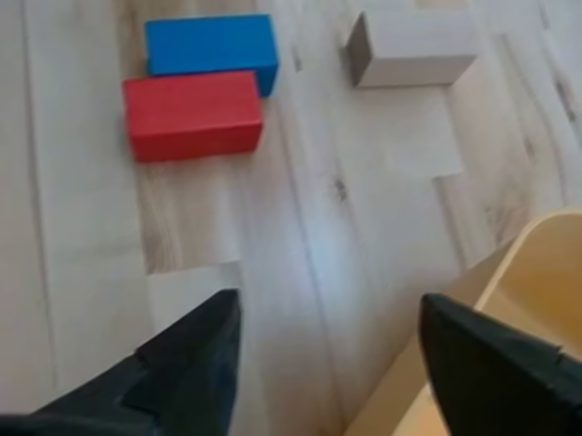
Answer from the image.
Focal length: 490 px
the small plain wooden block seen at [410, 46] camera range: 10 in
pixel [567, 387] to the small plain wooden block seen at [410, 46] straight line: 9 in
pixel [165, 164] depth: 10 in
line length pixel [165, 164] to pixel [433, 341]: 7 in
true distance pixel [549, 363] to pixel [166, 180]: 8 in
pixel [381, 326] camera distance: 9 in
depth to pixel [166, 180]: 9 in
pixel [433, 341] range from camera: 4 in
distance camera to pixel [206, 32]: 9 in
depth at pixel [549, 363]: 3 in
